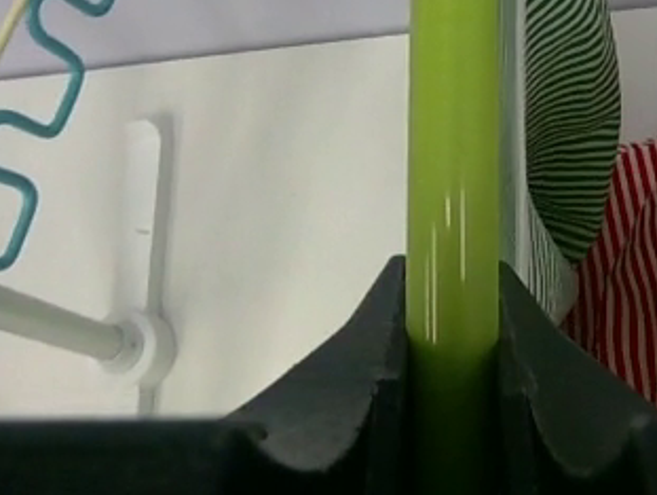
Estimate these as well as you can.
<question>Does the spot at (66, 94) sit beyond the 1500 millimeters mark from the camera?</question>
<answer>no</answer>
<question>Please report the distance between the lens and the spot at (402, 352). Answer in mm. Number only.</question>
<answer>100</answer>
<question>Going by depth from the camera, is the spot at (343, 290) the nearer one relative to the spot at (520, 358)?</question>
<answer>no</answer>
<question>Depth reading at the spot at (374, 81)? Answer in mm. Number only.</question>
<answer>664</answer>
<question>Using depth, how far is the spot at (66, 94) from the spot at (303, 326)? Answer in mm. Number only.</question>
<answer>299</answer>
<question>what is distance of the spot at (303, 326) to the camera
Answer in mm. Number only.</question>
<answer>623</answer>
